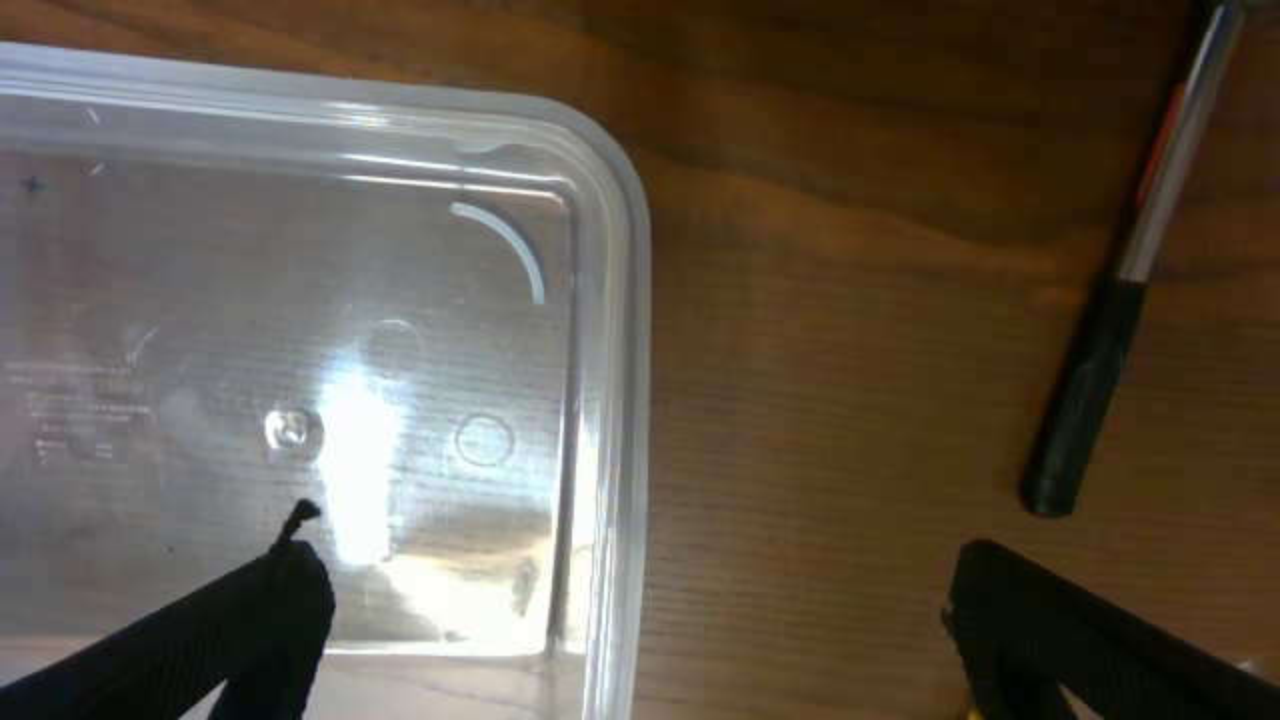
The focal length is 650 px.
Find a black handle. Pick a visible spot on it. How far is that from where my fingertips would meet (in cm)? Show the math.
Where the fingertips would meet: at (632, 595), depth: about 9.5 cm
Black handle: at (1101, 347), depth: about 20.7 cm
Forward = object depth - fingertip depth = 20.7 - 9.5 = 11.2 cm
Right of the fingertips: about 15.1 cm
Down from the fingertips: about -3.8 cm
Straight-line distance = sqrt(forward^2 + right^2 + down^2) = sqrt(11.2^2 + 15.1^2 + (-3.8)^2) = 19.2 cm
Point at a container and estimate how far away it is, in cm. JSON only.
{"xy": [327, 261], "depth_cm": 19.3}
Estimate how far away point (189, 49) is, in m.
0.18
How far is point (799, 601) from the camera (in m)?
0.23
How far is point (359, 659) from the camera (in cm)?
22.5
